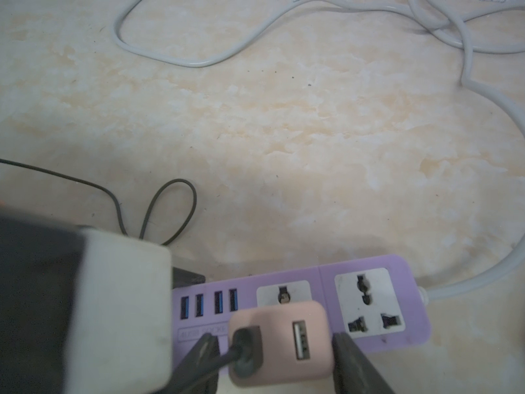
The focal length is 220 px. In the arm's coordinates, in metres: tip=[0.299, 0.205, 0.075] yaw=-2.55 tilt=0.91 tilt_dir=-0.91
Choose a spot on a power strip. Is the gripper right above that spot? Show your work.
Power strip: at (367, 294)
Spot straight below the gripper: (275, 332)
Error right in the image ≈ 0.050 m
Error up in the image ≈ 0.017 m
Image right, in the arm's axes = (cos(yaw), sin(yaw)) = (cos(-2.55), sin(-2.55)) = (-0.830, -0.558)
Image up, in the arm's axes = (-sin(yaw), cos(yaw)) = (0.558, -0.830)
Move = error right * image right + error up * image up = 0.050 * (-0.830, -0.558) + 0.017 * (0.558, -0.830) = (-0.032, -0.042) m
Target = tip + move = (0.299, 0.205) + (-0.032, -0.042) = (0.267, 0.163) m
Distance to move = sqrt((-0.032)^2 + (-0.042)^2) = 0.053 m
Lined up (within 0.02 m)? 0.053 >= 0.02, so no
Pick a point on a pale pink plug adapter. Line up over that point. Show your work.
Pale pink plug adapter: at (298, 355)
Spot straight below the gripper: (275, 332)
Error right in the image ≈ 0.011 m
Error up in the image ≈ -0.006 m
Image right, in the arm's axes = (cos(yaw), sin(yaw)) = (cos(-2.55), sin(-2.55)) = (-0.830, -0.558)
Image up, in the arm's axes = (-sin(yaw), cos(yaw)) = (0.558, -0.830)
Move = error right * image right + error up * image up = 0.011 * (-0.830, -0.558) + (-0.006) * (0.558, -0.830) = (-0.012, -0.001) m
Target = tip + move = (0.299, 0.205) + (-0.012, -0.001) = (0.287, 0.204) m
Distance to move = sqrt((-0.012)^2 + (-0.001)^2) = 0.012 m
Lined up to begin with (within 0.02 m)? 0.012 < 0.02, so yes
